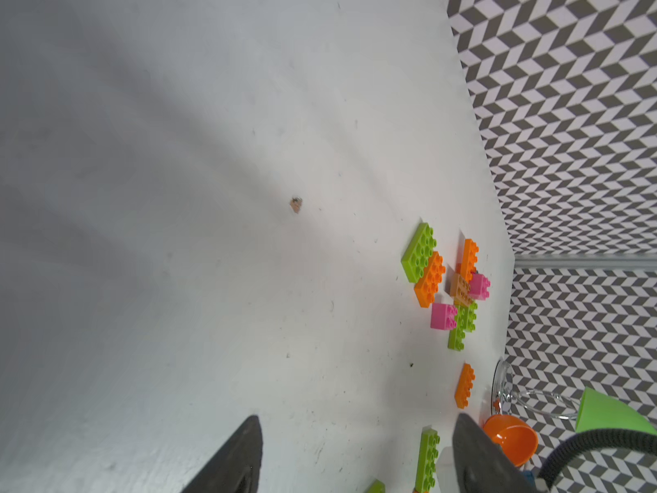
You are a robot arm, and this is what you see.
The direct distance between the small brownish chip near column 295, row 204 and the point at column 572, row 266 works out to nine hundred thirty-nine millimetres.
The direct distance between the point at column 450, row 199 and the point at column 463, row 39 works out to two hundred twenty-eight millimetres.
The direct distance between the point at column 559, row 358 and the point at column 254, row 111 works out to nine hundred forty-eight millimetres.
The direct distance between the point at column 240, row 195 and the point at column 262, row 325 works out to seventy-three millimetres.
